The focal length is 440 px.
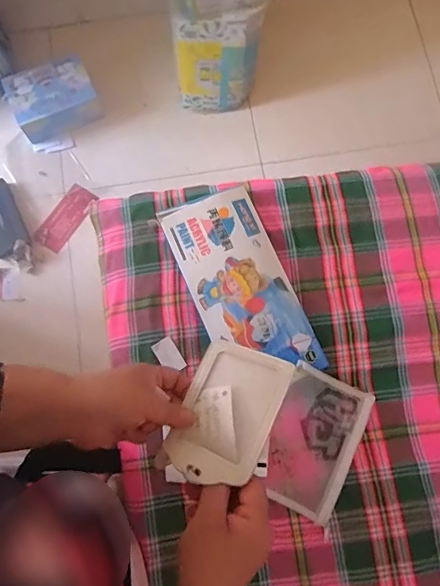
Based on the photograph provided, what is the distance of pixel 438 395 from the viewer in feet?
2.154

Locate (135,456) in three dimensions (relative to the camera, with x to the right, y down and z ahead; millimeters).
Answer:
(-121, 235, 628)

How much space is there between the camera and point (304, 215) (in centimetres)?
70.3

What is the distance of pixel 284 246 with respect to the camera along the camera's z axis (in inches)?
27.39

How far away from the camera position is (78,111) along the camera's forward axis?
4.257 feet

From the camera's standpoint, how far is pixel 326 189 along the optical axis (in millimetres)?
719

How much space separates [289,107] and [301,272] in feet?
2.893

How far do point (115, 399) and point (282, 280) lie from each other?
14.07 inches

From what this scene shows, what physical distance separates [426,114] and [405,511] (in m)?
1.202

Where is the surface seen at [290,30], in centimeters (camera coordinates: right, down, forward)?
(22.8, -85.4, 142.5)

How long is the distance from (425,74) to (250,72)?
22.23 inches

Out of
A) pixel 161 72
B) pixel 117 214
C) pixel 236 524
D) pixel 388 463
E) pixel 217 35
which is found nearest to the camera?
pixel 236 524

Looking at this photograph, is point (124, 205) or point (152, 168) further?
point (152, 168)

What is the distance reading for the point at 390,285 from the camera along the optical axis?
0.687 meters

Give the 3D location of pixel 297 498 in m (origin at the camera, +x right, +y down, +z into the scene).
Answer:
(0.107, 0.284, 0.606)

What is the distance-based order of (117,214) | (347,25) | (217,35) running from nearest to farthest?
(117,214)
(217,35)
(347,25)

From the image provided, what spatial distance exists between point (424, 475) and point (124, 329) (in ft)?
1.598

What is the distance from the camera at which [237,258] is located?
0.665 m

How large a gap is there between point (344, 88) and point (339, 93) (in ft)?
0.089

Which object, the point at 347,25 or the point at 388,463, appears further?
the point at 347,25

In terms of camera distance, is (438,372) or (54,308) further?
(54,308)

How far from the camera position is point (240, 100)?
1.350 metres

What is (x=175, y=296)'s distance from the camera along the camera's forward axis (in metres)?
0.675
